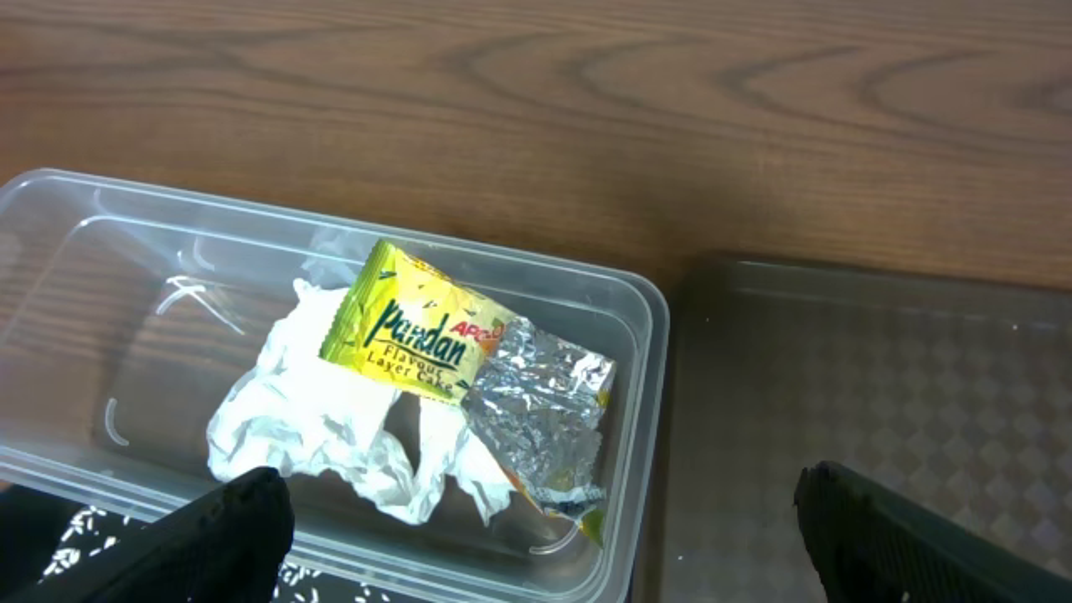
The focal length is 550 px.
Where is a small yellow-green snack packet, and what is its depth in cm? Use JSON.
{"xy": [414, 334], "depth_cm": 24.1}
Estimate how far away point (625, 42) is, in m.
0.404
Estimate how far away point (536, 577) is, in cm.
27.0
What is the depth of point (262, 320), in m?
0.333
